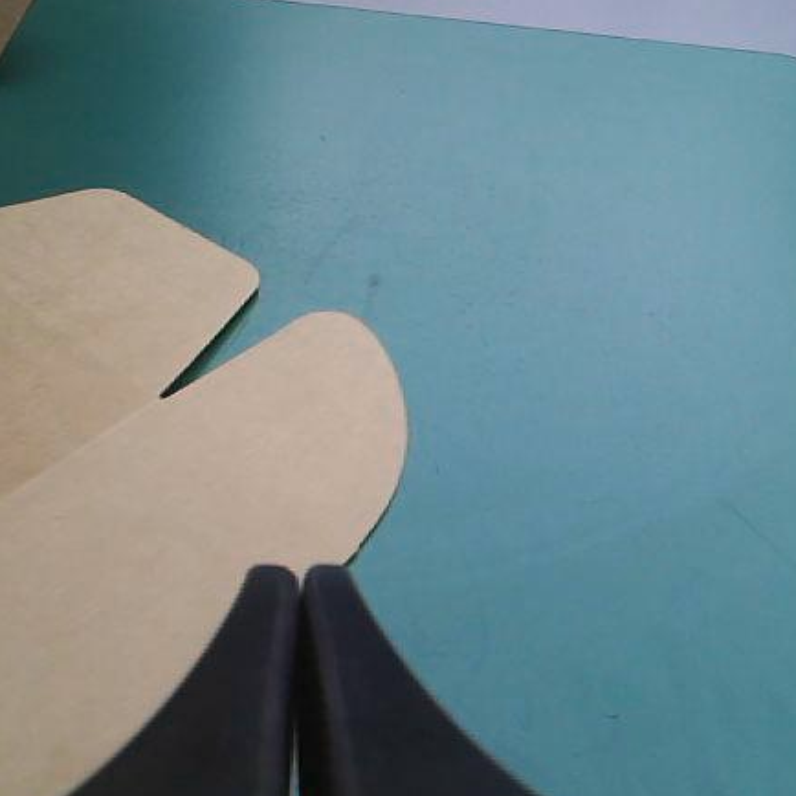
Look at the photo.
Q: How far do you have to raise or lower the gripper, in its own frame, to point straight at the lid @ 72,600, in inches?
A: 2.8 inches down
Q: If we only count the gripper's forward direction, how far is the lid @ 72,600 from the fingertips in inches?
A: 4.5 inches
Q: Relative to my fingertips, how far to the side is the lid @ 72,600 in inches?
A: 2.5 inches to the left
